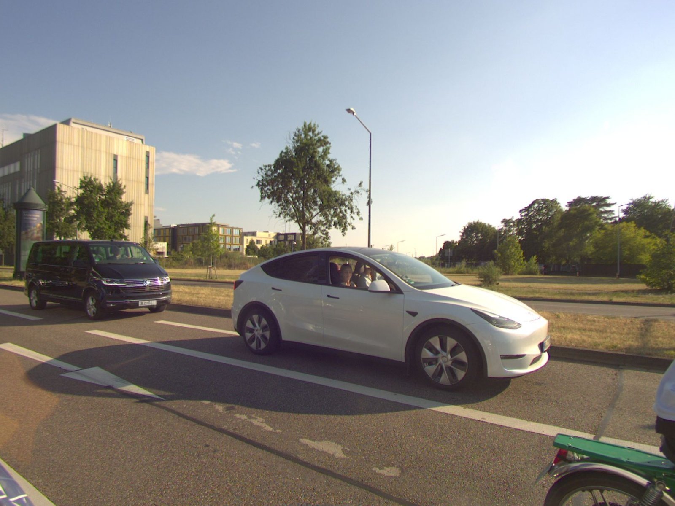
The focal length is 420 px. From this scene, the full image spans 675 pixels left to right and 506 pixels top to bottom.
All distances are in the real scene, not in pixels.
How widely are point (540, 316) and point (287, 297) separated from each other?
319 cm

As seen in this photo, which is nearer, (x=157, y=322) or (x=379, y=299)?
(x=379, y=299)

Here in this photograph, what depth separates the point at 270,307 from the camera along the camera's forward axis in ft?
19.8

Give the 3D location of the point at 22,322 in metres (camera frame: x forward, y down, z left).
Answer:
(9.42, 1.57, 7.31)

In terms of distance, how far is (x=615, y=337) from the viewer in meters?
7.46

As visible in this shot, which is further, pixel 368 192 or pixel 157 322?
pixel 368 192

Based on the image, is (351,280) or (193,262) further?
(193,262)

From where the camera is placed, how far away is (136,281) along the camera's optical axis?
32.2 ft

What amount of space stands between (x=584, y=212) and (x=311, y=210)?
2598 inches

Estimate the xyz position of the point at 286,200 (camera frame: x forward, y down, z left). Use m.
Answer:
(31.13, -3.82, 3.84)

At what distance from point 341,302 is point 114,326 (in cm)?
610

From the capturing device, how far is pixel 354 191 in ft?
95.1

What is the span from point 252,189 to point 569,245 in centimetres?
6888

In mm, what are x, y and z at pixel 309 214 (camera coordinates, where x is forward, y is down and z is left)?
(31319, -2785, 2132)

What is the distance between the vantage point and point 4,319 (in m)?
9.91

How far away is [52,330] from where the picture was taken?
839 cm

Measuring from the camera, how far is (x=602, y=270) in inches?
2897

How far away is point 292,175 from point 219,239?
11.2m

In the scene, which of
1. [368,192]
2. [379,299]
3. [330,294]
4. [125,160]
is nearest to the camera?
[379,299]

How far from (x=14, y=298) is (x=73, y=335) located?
10084 mm

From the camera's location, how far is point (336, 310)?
548cm

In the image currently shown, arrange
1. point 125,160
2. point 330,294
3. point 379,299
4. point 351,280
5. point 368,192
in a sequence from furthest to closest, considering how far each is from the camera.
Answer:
point 125,160 → point 368,192 → point 351,280 → point 330,294 → point 379,299

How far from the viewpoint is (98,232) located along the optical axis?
43844mm
